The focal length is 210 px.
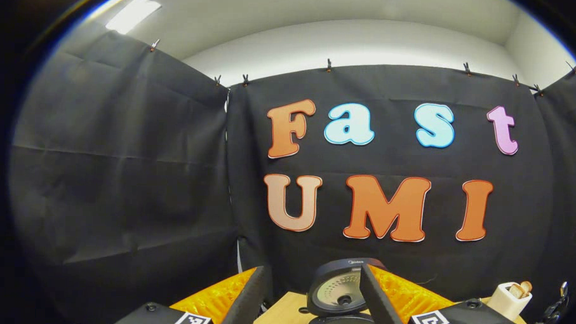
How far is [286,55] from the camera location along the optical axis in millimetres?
1145

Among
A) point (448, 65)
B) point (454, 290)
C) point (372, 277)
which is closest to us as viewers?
point (372, 277)

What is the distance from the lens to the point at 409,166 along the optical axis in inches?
29.41

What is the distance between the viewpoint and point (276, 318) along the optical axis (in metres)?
0.609

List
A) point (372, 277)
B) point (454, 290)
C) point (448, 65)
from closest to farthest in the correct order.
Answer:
point (372, 277), point (454, 290), point (448, 65)

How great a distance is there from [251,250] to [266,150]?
0.679 meters

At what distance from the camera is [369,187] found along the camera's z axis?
2.633 ft

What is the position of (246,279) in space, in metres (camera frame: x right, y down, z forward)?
(-0.032, 0.093, 0.120)

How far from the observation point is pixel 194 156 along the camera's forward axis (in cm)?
95.8

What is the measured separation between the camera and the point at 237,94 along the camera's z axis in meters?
1.249

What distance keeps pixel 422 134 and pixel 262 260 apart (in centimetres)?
116.8

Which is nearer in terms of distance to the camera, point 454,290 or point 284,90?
point 454,290

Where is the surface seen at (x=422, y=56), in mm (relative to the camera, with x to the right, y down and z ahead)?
(730, -726, 823)

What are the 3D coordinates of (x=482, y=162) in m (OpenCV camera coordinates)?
(0.854, -0.031, 0.589)

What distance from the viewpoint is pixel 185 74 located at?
0.914 meters

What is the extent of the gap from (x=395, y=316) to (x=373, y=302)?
1.49 inches

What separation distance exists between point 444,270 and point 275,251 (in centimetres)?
90.6

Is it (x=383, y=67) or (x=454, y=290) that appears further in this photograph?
(x=383, y=67)

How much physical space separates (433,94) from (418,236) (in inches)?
29.69

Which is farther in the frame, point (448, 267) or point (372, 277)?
point (448, 267)

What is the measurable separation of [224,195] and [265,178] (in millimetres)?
274

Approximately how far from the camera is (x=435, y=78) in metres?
0.742

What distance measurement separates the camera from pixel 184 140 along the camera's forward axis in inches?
35.72
